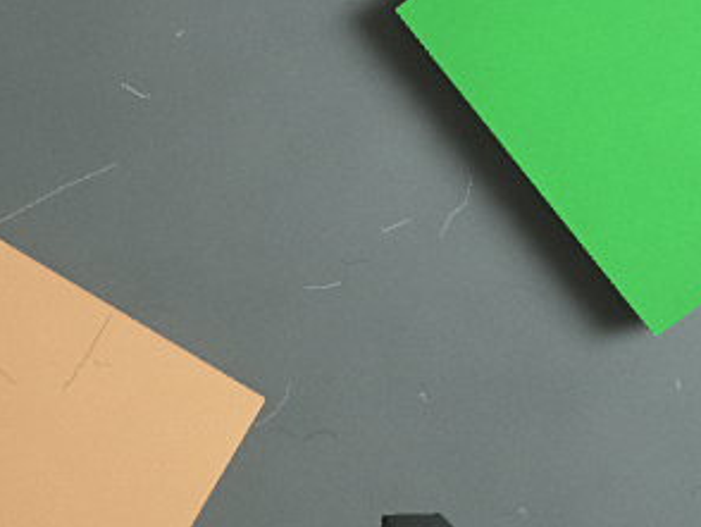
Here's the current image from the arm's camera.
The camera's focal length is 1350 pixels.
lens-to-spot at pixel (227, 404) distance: 241 mm
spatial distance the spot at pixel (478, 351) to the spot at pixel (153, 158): 66 mm
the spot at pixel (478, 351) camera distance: 243 mm
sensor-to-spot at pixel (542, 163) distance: 231 mm
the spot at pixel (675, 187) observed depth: 231 mm
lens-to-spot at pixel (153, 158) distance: 239 mm
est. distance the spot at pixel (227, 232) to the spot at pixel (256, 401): 30 mm
